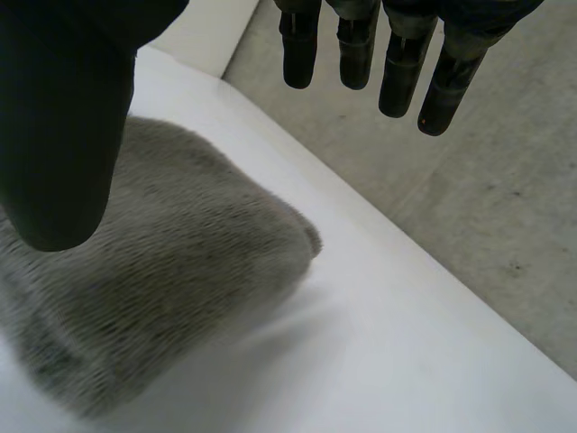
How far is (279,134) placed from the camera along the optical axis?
74.2 cm

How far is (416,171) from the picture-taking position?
654mm

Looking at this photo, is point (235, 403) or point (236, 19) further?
point (236, 19)

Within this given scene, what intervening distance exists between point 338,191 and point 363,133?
0.155m

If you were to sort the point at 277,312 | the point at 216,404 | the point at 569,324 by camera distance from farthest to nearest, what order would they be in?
the point at 569,324
the point at 277,312
the point at 216,404

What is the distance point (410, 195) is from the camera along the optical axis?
2.166ft

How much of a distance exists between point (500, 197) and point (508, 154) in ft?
0.226

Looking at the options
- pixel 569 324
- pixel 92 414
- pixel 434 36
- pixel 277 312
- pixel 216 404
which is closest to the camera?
pixel 92 414

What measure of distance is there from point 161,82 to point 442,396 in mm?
574

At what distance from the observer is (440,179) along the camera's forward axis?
24.79 inches

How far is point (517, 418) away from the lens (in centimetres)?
33.0

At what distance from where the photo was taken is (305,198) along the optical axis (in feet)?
1.630

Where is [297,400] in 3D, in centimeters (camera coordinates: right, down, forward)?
(0.7, 11.1, 21.0)

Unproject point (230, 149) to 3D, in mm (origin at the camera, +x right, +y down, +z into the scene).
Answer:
(-77, -90, 497)

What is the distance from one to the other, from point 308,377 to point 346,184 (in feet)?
1.754

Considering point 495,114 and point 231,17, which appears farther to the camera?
point 231,17

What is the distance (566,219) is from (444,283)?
20.1cm

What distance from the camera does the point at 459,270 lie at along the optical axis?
614 mm

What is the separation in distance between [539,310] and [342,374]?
467 mm

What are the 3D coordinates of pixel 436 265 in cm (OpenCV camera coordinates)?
(26.0, 8.9, 60.8)

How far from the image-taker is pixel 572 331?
1.723 feet

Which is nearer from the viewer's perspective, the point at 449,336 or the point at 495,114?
the point at 449,336

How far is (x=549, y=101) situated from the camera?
0.535 m
